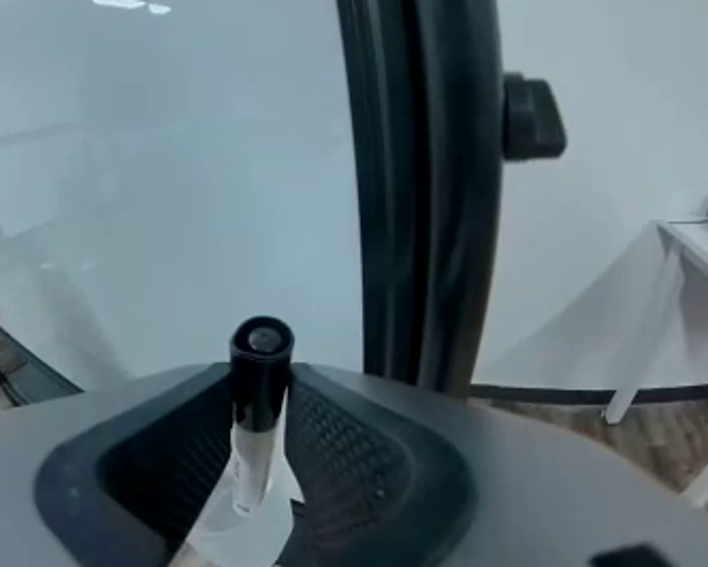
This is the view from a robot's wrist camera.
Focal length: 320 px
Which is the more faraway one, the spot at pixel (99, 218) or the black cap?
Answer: The spot at pixel (99, 218)
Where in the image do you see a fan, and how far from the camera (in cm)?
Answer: I can't spot any fan.
